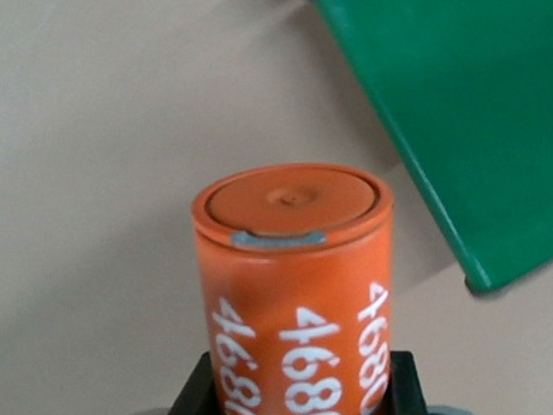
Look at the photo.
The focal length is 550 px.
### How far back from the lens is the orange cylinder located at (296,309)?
4.5 in

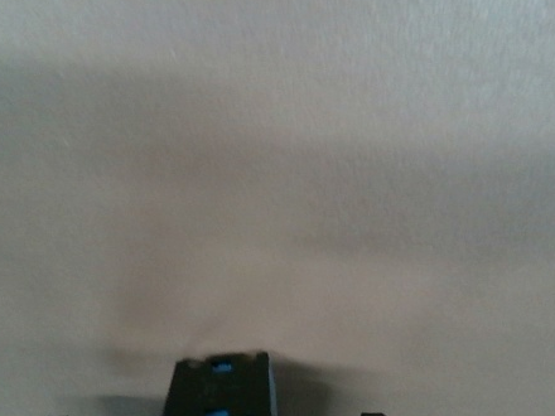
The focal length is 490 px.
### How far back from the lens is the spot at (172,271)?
5.5 in

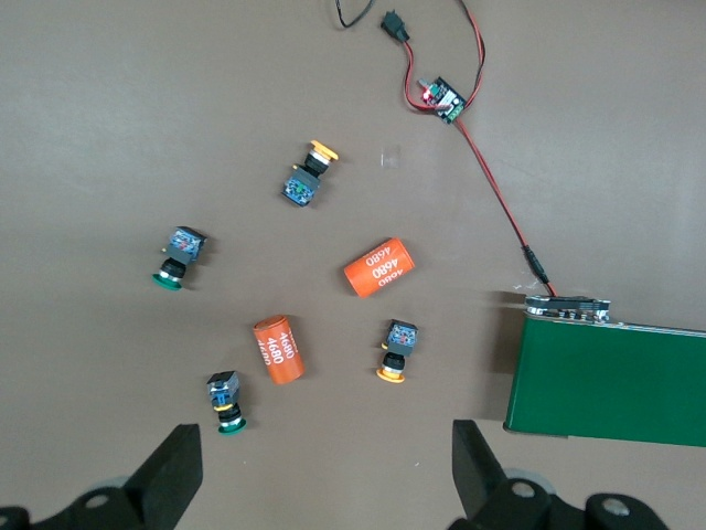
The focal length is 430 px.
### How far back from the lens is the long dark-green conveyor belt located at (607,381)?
21.2 in

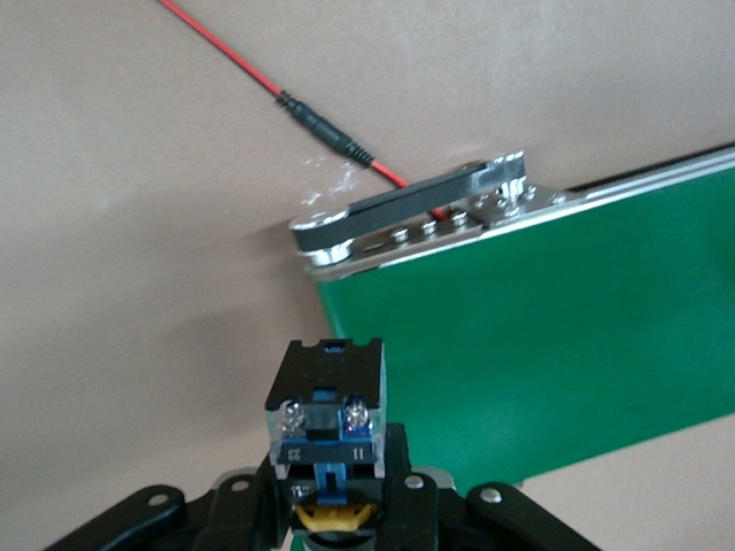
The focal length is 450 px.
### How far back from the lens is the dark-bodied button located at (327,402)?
4.3 in

